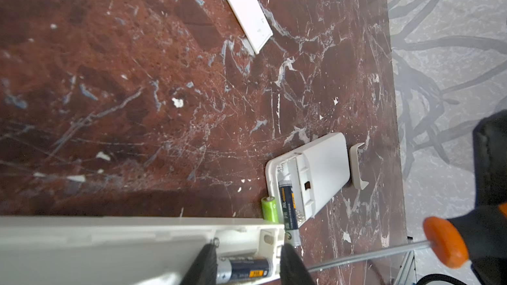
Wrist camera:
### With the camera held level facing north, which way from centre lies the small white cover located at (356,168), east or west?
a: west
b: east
b

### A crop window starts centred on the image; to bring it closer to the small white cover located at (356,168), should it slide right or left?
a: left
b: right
b

